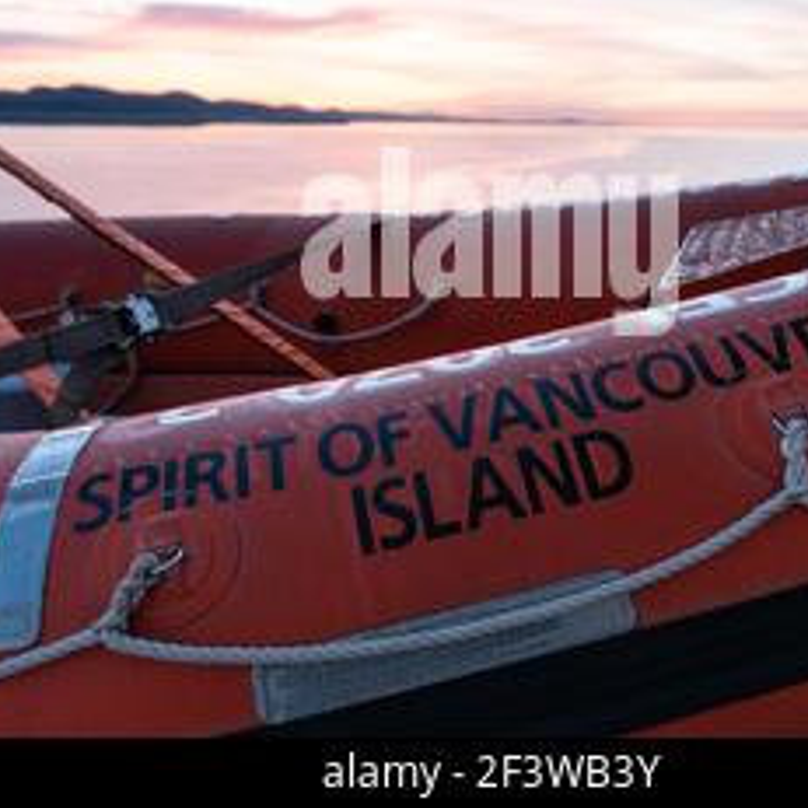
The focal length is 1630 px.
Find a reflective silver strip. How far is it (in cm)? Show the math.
Position in the image: (438, 662)
Endpoints: (257, 701), (631, 603)
Size in pixels = √((631 - 257)² + (701 - 603)²) = 387 px
Real size ≈ 30.0 cm
Depth = focal length · real size / size in pixels = 1630 · 30.0 / 387 = 126.4 cm
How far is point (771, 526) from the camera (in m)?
1.325
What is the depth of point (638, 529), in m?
1.311
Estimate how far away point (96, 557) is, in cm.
130.4
